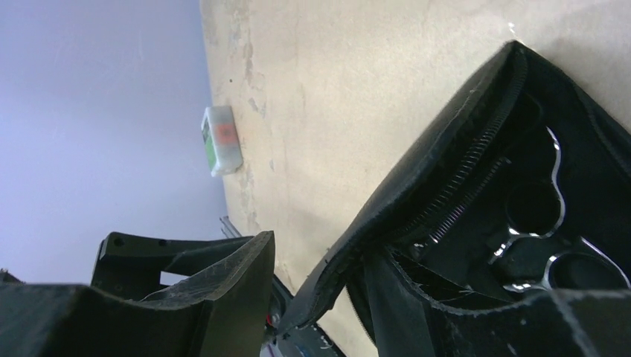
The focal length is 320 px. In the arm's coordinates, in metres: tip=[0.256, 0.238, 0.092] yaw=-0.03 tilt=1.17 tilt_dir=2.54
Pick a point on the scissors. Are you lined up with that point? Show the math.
Scissors: at (535, 196)
Spot straight below the gripper: (445, 210)
Offset right in the image ~ 0.050 m
Offset up in the image ~ 0.024 m
Image right, in the arm's axes = (cos(yaw), sin(yaw)) = (cos(-0.03), sin(-0.03)) = (1.000, -0.030)
Image up, in the arm's axes = (-sin(yaw), cos(yaw)) = (0.030, 1.000)
Move = offset right * image right + offset up * image up = 0.050 * (1.000, -0.030) + 0.024 * (0.030, 1.000) = (0.051, 0.022) m
Goal = tip + move = (0.256, 0.238) + (0.051, 0.022) = (0.307, 0.260) m
Length of the move = sqrt(0.051**2 + 0.022**2) = 0.056 m
Lined up (within 0.02 m)? 0.056 >= 0.02, so no
